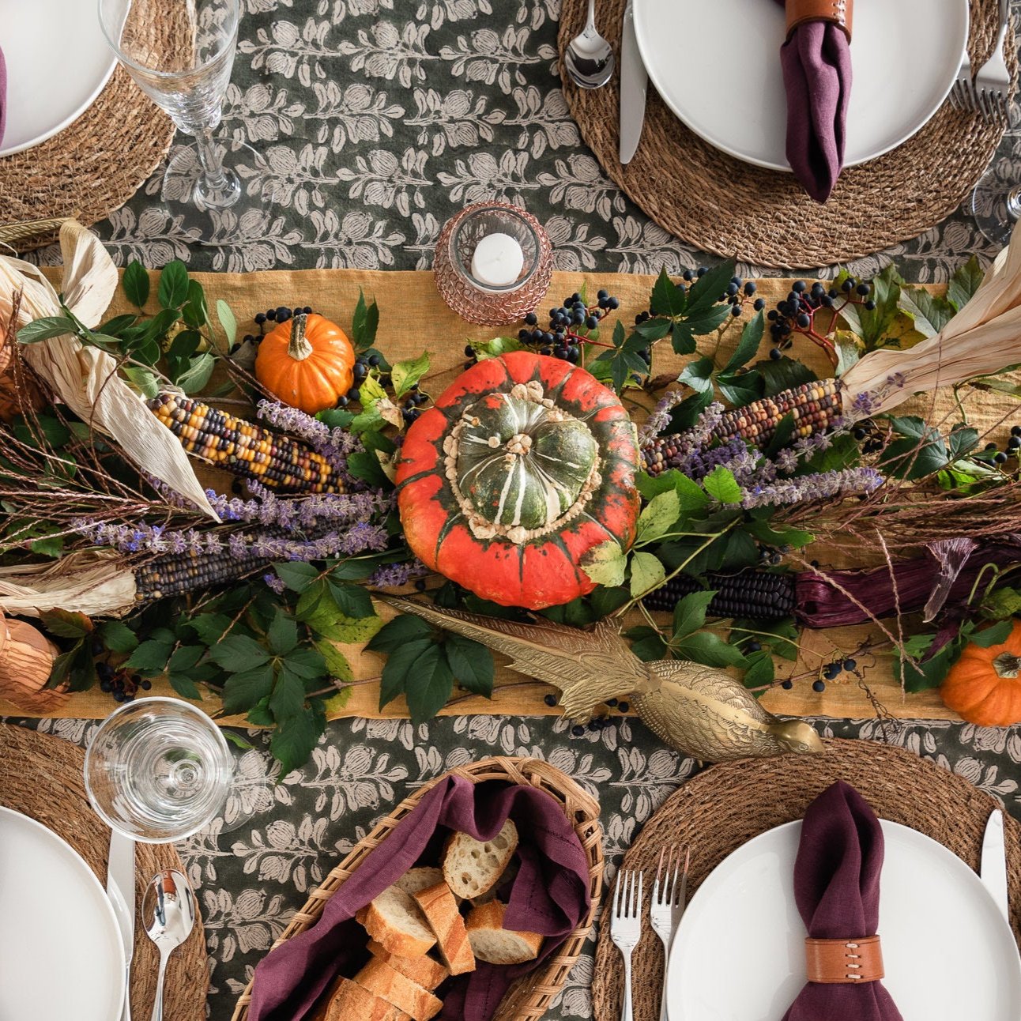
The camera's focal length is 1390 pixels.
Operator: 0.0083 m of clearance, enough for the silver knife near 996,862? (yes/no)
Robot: no
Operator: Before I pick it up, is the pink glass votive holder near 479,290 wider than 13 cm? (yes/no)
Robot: no
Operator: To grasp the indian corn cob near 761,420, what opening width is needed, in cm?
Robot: approximately 3.2 cm
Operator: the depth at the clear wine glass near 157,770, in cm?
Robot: approximately 101.2 cm
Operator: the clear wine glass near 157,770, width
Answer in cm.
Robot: approximately 10.2 cm
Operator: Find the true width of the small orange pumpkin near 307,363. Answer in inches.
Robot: approximately 2.9 in
